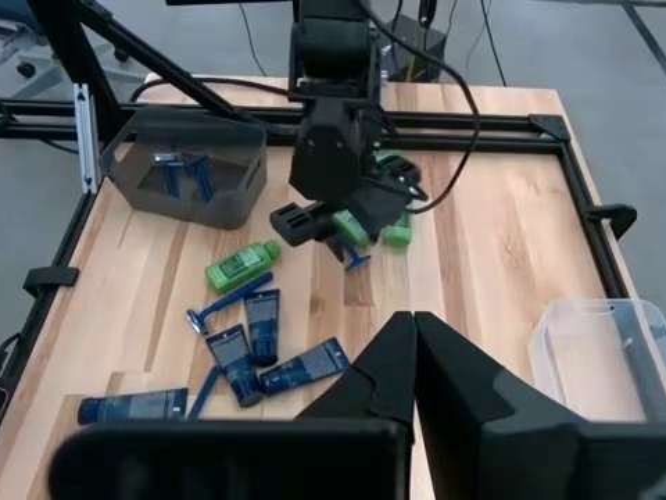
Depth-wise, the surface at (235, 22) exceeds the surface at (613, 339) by 1864 mm.
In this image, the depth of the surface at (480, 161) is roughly 734 mm.
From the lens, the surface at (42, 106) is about 784 mm away.
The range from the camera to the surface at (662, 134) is 2129 mm.
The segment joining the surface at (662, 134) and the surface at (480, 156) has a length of 2025 mm.
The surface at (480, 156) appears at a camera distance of 742 mm.
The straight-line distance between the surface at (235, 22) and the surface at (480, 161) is 2118 mm.
